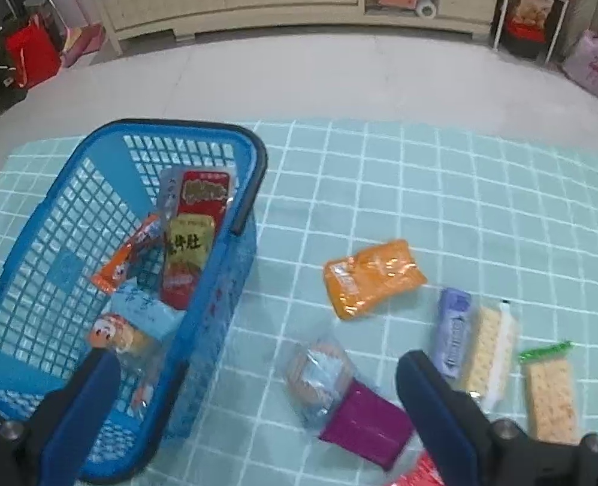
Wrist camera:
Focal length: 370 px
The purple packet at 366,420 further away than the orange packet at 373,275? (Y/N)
N
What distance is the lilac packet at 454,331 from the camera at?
0.283 meters
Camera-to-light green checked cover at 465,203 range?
0.371 meters
